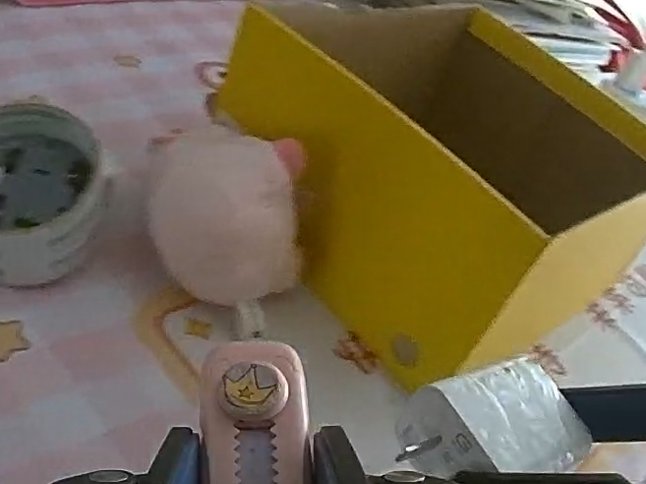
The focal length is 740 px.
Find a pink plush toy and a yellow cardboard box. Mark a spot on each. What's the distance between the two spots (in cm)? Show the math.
Pink plush toy: pixel (224, 225), depth ≈ 33.8 cm
Yellow cardboard box: pixel (476, 190), depth ≈ 31.6 cm
Gap in the image plane ≈ 11.3 cm
Depth gap = 33.8 - 31.6 = 2.2 cm
Straight-line distance = √(gap in the image plane² + depth gap²) = √(11.3² + 2.2²) = 11.5 cm
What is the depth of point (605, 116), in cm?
48.2
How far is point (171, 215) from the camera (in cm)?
34.1
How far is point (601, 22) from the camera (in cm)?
84.1
